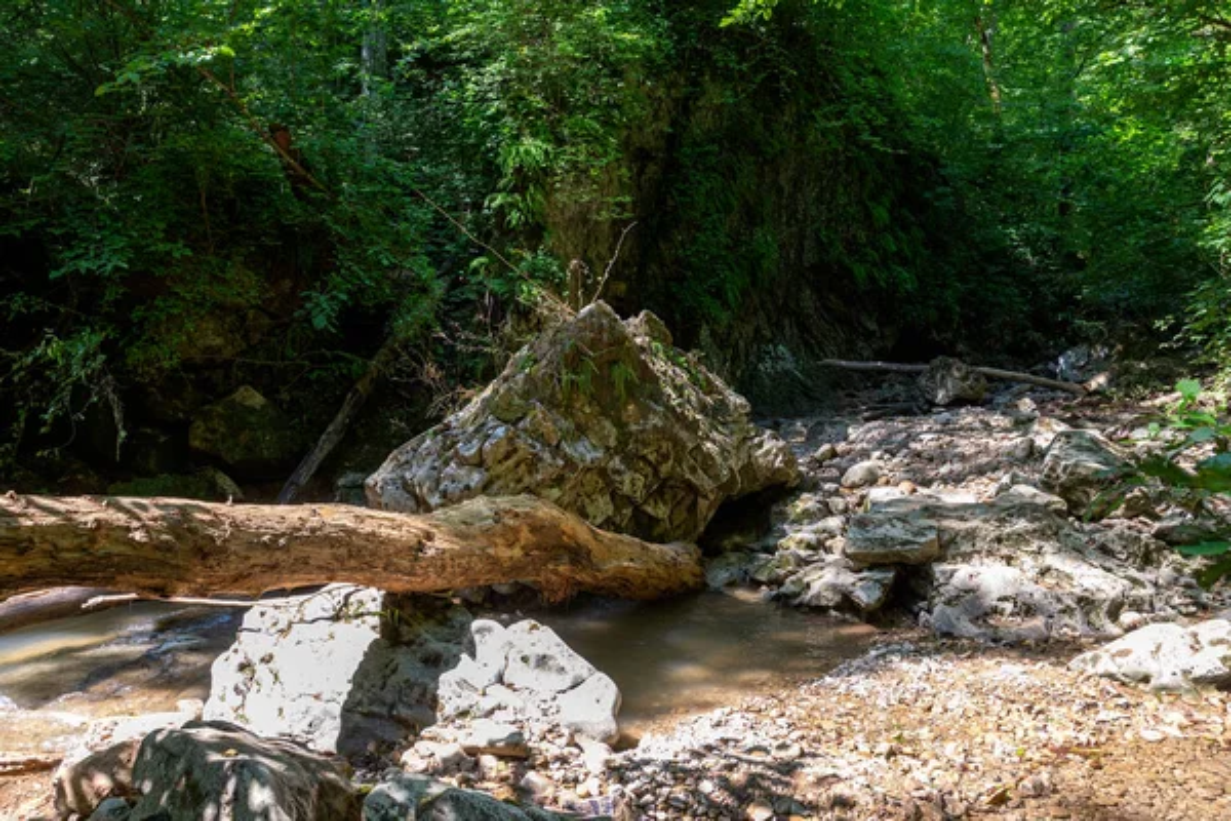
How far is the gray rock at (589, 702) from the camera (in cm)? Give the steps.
Edge pixels: (598, 670), (598, 741)
True size ≈ 34.2 cm
Apparent size = 741 − 670 = 71 px
Focal length ≈ 740 px
Distance from the camera = focal length × true size / apparent size = 740 × 34.2 / 71 = 356.5 cm
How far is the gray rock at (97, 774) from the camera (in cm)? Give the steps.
Edge pixels: (53, 786), (139, 748)
True size ≈ 35.0 cm
Apparent size = √((139 − 53)² + (786 − 748)²) = 94 px
Distance from the camera = focal length × true size / apparent size = 740 × 35.0 / 94 = 275.5 cm
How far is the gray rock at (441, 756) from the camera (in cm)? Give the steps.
Edge pixels: (400, 758), (473, 764)
True size ≈ 32.0 cm
Apparent size = √((473 − 400)² + (764 − 758)²) = 73 px
Distance from the camera = focal length × true size / apparent size = 740 × 32.0 / 73 = 324.4 cm
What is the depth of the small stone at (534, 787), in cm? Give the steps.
Edge pixels: (519, 779), (555, 797)
True size ≈ 15.9 cm
Apparent size = √((555 − 519)² + (797 − 779)²) = 40 px
Distance from the camera = focal length × true size / apparent size = 740 × 15.9 / 40 = 294.1 cm
